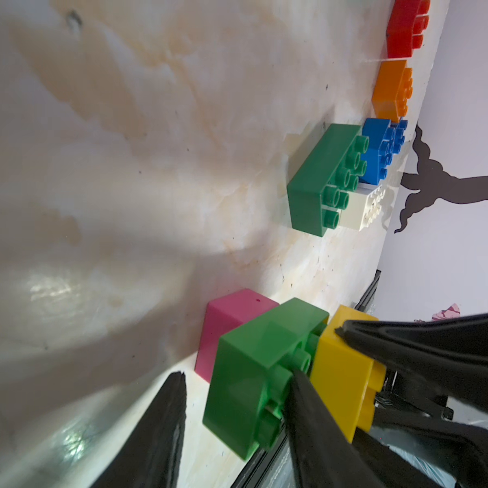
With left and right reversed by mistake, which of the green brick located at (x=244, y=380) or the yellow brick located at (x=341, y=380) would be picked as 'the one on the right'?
the green brick

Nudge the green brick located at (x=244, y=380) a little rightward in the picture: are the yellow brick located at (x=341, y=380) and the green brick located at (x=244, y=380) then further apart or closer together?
closer together

